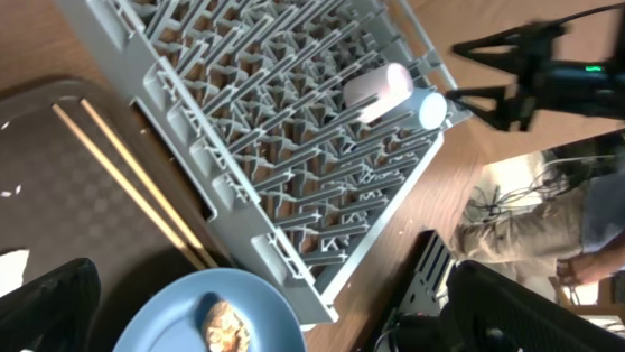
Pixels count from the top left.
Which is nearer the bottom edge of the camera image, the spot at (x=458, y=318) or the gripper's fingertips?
The spot at (x=458, y=318)
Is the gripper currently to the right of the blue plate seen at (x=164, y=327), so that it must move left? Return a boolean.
True
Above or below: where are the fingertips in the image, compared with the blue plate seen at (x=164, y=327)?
Above
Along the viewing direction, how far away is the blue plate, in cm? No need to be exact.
34
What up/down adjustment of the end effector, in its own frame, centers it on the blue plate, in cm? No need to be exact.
23 down
